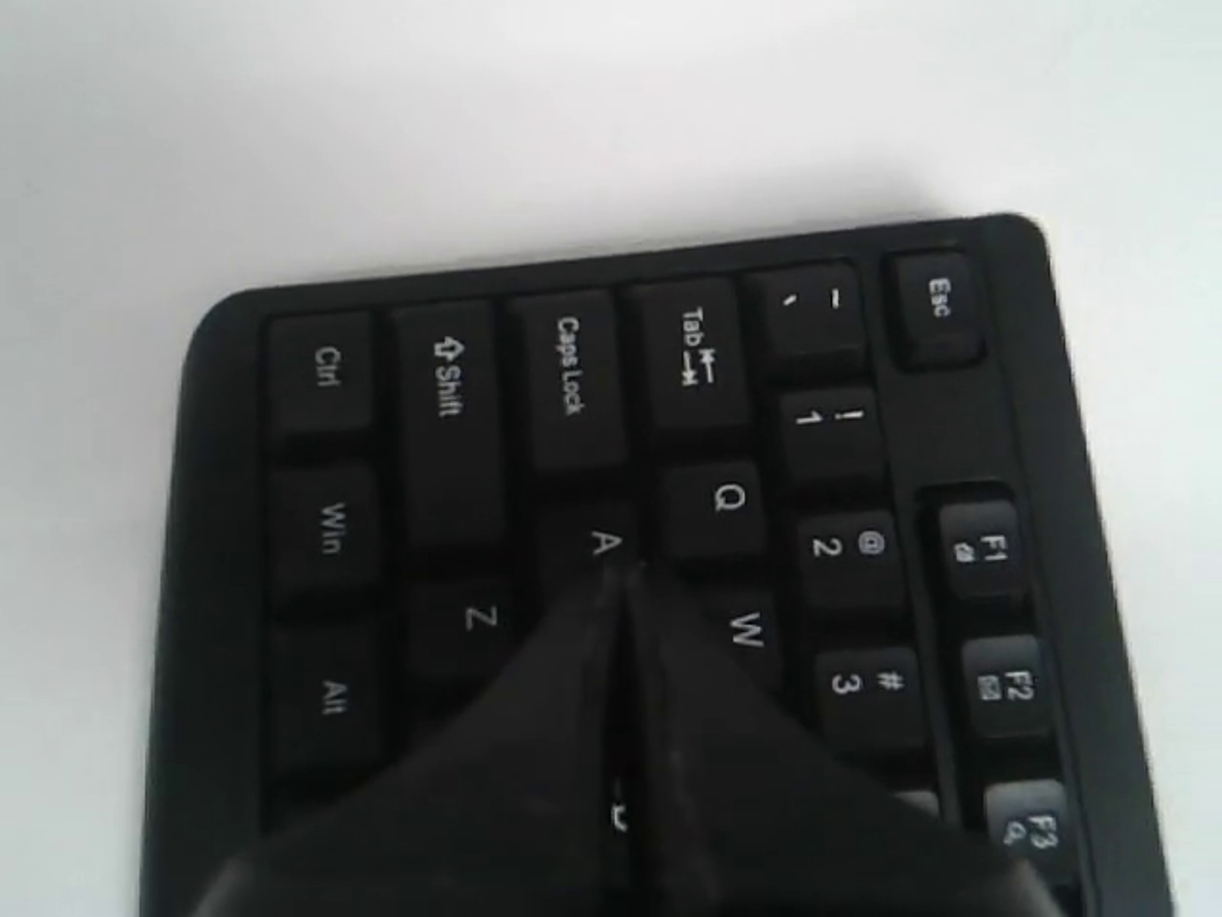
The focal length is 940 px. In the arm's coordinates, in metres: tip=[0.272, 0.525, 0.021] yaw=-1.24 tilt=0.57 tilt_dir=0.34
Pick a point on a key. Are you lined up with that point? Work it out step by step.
Key: pixel (608, 543)
Going straight down, the gripper lands at: (615, 673)
Gap right in the picture ≈ -0.002 m
Gap up in the picture ≈ 0.020 m
Picture right, in the arm's axes = (cos(yaw), sin(yaw)) = (cos(-1.24), sin(-1.24)) = (0.325, -0.946)
Picture up, in the arm's axes = (-sin(yaw), cos(yaw)) = (0.946, 0.325)
Move = gap right × picture right + gap up × picture up = -0.002 × (0.325, -0.946) + 0.020 × (0.946, 0.325) = (0.018, 0.008) m
Goal = tip + move = (0.272, 0.525) + (0.018, 0.008) = (0.290, 0.533) m
Length of the move = √(0.018² + 0.008²) = 0.01970 m
Lined up (within 0.02 m)? 0.01970 < 0.02, so yes
